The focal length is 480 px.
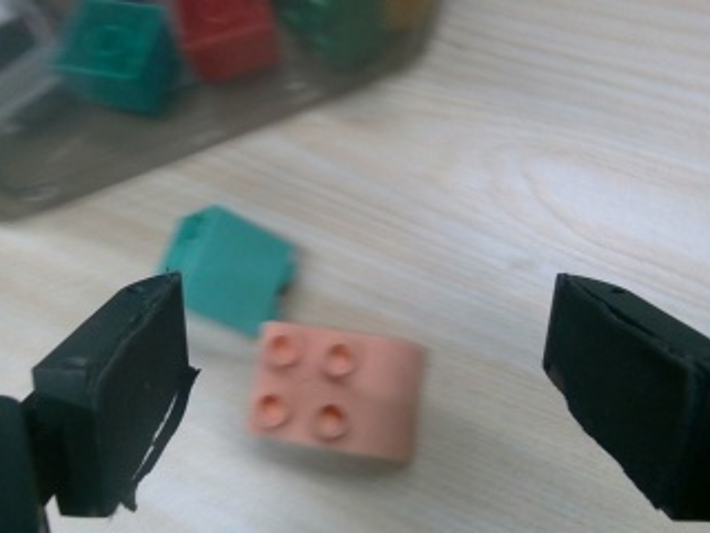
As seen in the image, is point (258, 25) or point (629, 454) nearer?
point (629, 454)

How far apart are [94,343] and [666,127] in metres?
0.192

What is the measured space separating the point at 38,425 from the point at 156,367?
21mm

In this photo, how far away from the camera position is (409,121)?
0.180m

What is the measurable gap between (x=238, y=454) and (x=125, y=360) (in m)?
0.088

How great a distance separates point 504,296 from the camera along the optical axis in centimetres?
15.8

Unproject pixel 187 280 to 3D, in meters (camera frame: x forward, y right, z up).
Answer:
(0.131, -0.047, -0.004)

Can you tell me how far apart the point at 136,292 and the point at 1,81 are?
135mm

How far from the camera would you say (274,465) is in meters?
0.144

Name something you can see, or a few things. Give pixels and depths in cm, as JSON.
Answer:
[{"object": "teal brick", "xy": [231, 267], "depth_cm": 13.8}, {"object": "pink brick", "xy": [338, 389], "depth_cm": 13.0}]

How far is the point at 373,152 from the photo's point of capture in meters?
0.176

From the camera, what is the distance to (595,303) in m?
0.085

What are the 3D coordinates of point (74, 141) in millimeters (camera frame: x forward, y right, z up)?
(178, -108, 49)

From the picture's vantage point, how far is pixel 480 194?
17.0 centimetres

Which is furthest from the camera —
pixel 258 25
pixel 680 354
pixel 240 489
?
pixel 258 25

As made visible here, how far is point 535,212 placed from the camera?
16.7cm

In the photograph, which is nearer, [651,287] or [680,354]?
[680,354]

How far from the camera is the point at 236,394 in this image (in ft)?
0.495
